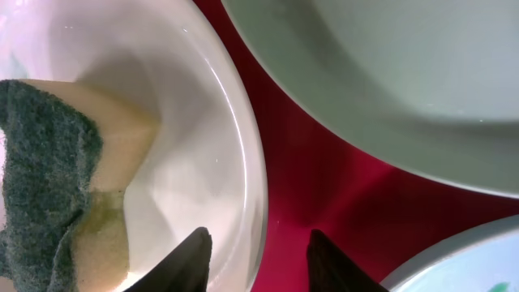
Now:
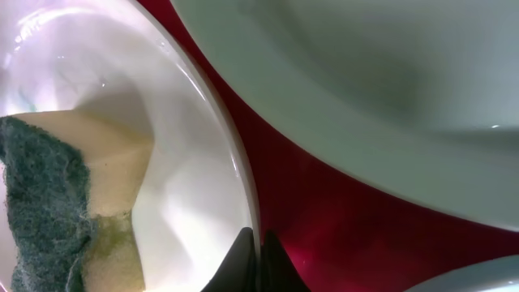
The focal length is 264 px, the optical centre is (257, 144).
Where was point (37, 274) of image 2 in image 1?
[24, 246]
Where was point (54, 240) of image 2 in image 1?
[47, 211]
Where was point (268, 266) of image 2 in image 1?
on the gripper
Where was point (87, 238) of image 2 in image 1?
[80, 211]
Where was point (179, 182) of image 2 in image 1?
[176, 157]
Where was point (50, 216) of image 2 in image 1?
[48, 185]
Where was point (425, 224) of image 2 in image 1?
[388, 183]
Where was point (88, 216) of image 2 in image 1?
[88, 189]
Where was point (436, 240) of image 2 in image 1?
[396, 196]
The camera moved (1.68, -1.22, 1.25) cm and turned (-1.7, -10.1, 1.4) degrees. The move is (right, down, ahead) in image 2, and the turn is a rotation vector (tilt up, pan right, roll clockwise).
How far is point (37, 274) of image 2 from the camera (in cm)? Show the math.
Match in image 1: (24, 246)
Lens distortion: small
Corrected for the turn = (24, 246) rotated by (1.7, 10.1, -1.4) degrees = (100, 230)
Disparity in x = 100 − 37 = 63 px
Pixels from centre = 100 − 257 = -157 px
Depth = (focal length × move right − pixels from centre × move ahead) ÷ disparity = (264 × 1.68 − (-157) × 1.25) ÷ 63 = (443.52 − (-196.25)) ÷ 63 = 639.77 ÷ 63 = 10.2 cm
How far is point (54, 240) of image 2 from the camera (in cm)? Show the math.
Match in image 1: (47, 211)
Lens distortion: small
Corrected for the turn = (47, 211) rotated by (1.7, 10.1, -1.4) degrees = (117, 200)
Disparity in x = 117 − 54 = 63 px
Pixels from centre = 117 − 257 = -140 px
Depth = (focal length × move right − pixels from centre × move ahead) ÷ disparity = (264 × 1.68 − (-140) × 1.25) ÷ 63 = (443.52 − (-175)) ÷ 63 = 618.52 ÷ 63 = 9.8 cm
